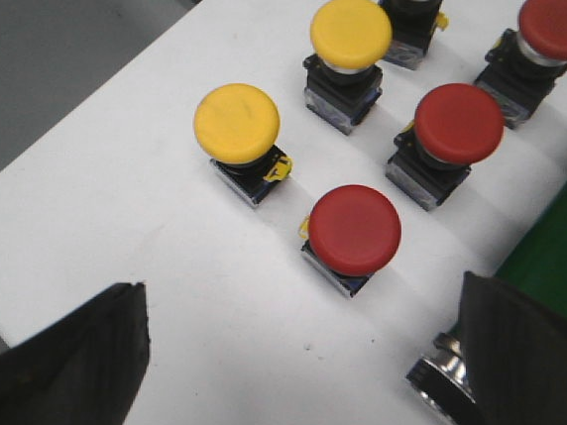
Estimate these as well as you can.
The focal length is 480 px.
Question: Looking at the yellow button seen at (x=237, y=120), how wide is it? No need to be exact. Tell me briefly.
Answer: Side to side, the width of the yellow button seen at (x=237, y=120) is about 0.04m.

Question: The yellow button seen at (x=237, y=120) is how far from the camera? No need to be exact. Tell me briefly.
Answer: The yellow button seen at (x=237, y=120) sits 0.21m from the camera.

